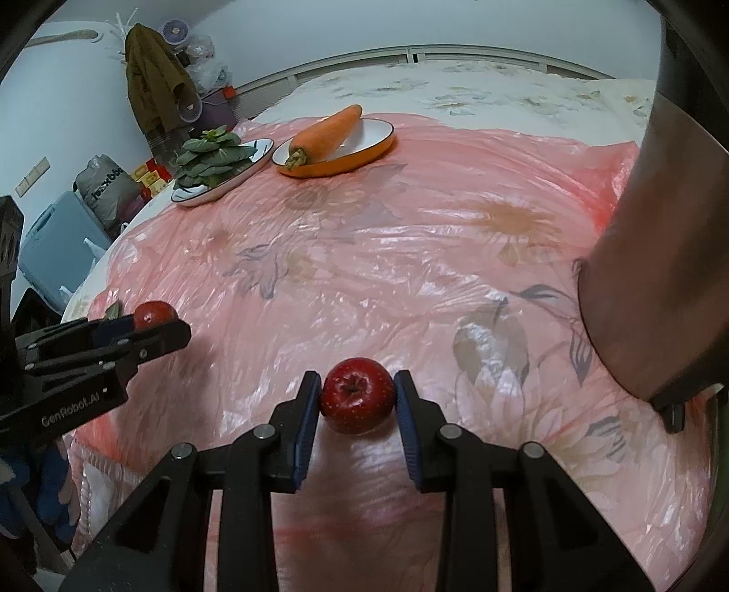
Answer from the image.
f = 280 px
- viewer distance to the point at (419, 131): 12.7 inches
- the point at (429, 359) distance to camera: 5.7 inches
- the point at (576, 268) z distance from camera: 6.5 inches
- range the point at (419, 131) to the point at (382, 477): 15.3 inches
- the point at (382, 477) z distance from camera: 4.4 inches
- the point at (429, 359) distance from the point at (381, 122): 14.0 inches
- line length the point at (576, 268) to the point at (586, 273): 0.4 inches
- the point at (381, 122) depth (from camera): 13.6 inches
